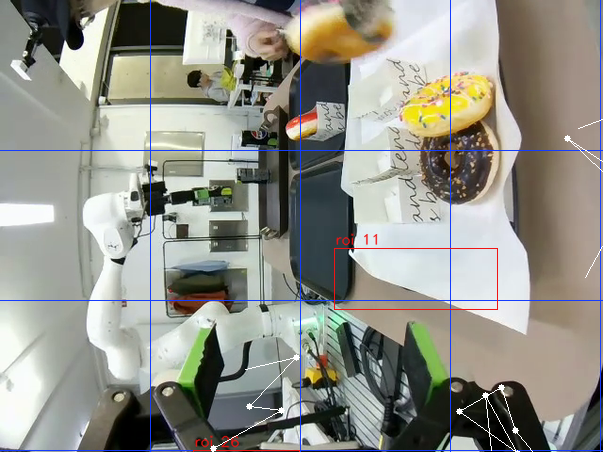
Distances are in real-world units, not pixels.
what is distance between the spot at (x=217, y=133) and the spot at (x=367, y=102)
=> ~3.50 m
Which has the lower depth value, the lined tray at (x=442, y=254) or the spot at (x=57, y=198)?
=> the lined tray at (x=442, y=254)
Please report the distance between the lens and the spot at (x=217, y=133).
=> ~3.63 m
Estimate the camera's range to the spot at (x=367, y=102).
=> ~0.44 m
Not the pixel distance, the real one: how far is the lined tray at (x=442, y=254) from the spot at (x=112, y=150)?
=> ~3.72 m
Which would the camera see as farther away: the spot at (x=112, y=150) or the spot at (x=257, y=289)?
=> the spot at (x=257, y=289)
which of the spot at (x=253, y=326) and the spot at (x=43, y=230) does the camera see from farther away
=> the spot at (x=43, y=230)
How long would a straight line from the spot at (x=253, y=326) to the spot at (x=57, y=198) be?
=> ~2.47 m
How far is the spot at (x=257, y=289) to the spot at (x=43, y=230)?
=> ~2.49 m
